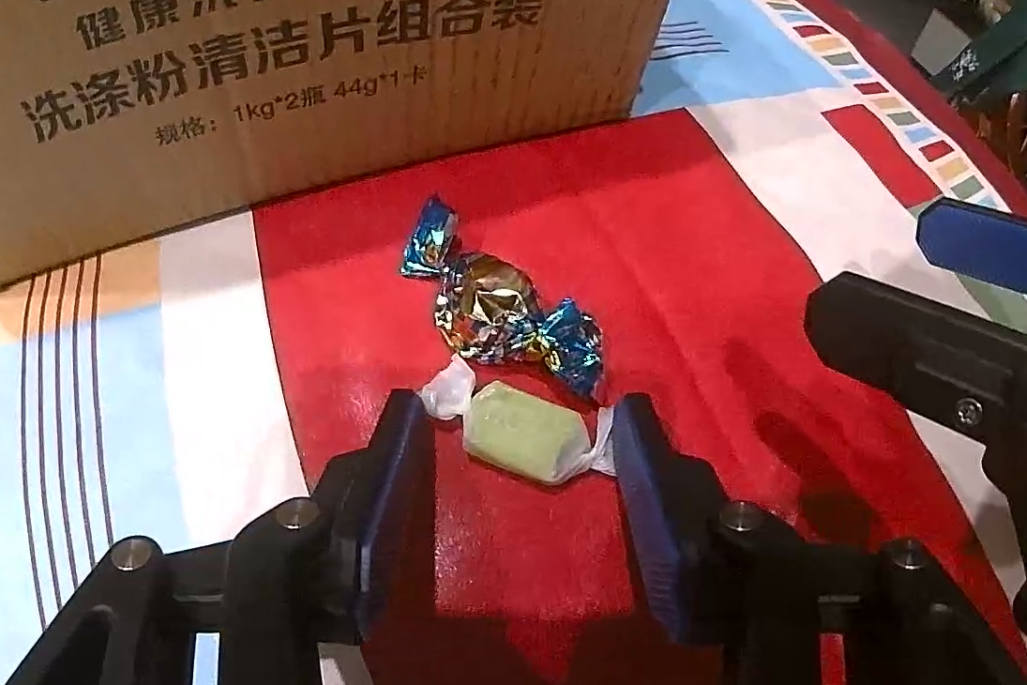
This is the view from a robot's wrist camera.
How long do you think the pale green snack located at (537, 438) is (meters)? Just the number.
0.028
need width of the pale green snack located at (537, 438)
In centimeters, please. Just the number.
1.7
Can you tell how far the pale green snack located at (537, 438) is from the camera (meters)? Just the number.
0.119
